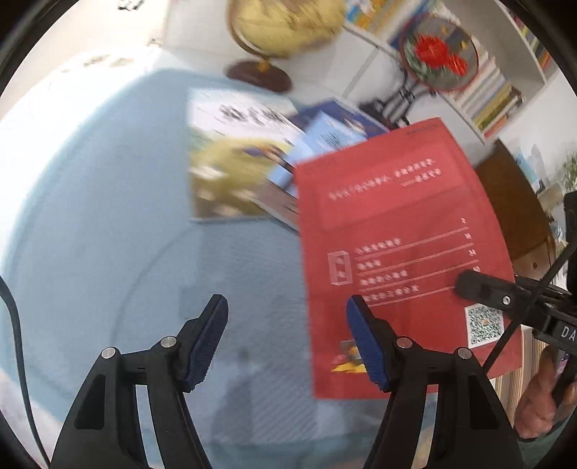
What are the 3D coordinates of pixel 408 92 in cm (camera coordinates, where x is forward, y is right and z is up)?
(38.4, 29.4, 35.4)

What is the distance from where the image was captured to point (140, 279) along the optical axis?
0.14 m

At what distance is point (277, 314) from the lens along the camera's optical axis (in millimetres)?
169

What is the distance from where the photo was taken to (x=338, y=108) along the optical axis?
381 millimetres

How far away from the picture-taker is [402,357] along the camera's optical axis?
0.07 meters

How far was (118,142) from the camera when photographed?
175 mm

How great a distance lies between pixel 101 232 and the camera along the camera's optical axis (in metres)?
0.14

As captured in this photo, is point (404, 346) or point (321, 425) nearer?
point (404, 346)

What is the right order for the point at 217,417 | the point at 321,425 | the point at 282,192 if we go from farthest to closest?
the point at 282,192
the point at 321,425
the point at 217,417

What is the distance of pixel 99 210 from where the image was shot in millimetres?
142

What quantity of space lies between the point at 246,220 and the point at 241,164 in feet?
0.21

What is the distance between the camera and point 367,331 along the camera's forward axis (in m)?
0.09

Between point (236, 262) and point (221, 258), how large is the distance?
0.039 ft

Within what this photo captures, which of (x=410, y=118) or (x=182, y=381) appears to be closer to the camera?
(x=182, y=381)

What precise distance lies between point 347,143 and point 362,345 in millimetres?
277

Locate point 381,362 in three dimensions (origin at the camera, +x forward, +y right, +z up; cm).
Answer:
(6.7, 3.5, -4.5)

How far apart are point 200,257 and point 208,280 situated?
19mm
